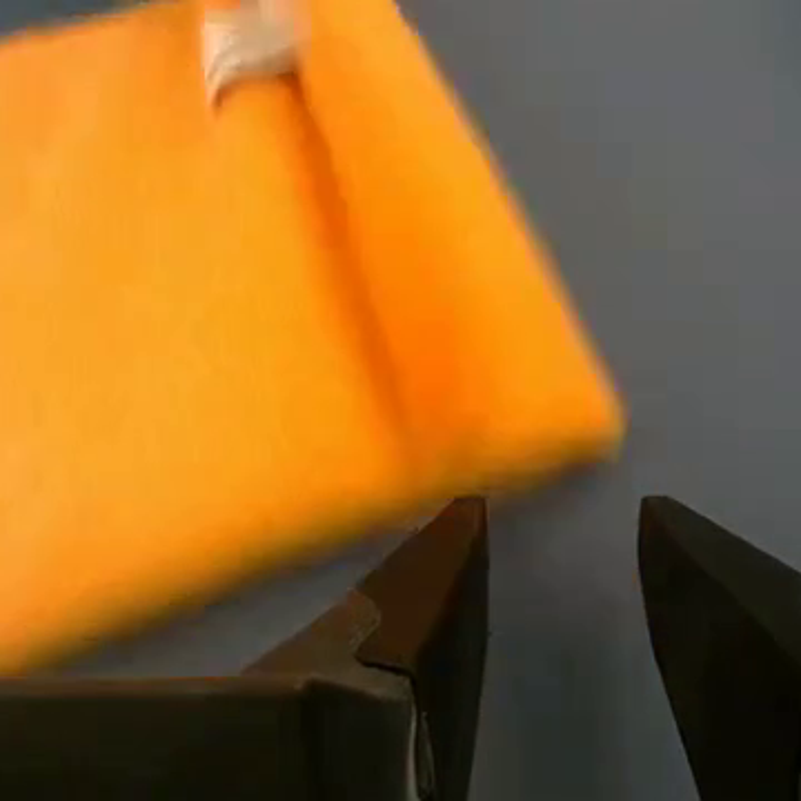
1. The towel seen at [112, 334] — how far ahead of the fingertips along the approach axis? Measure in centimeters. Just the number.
4.4
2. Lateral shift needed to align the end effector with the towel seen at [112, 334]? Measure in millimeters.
left 88
